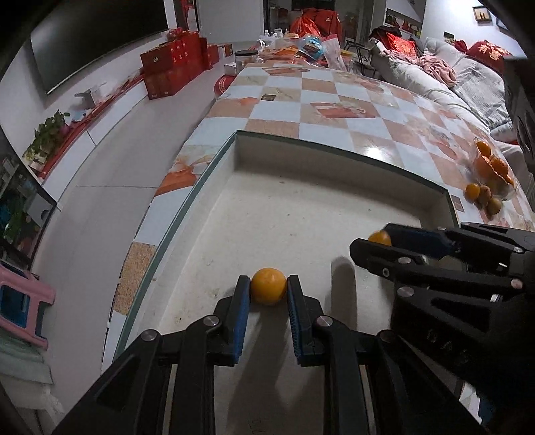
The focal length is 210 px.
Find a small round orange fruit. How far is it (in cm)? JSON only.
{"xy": [268, 290], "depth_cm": 11.2}
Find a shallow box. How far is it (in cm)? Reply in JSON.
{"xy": [334, 207], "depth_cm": 16.5}
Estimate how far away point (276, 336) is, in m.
0.11
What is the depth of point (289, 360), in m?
0.11
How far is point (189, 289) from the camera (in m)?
0.13
